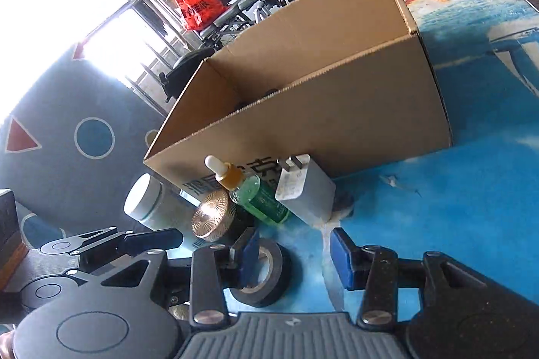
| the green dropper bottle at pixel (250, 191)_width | 3.2 centimetres |
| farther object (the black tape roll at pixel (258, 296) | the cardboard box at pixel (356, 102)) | the black tape roll |
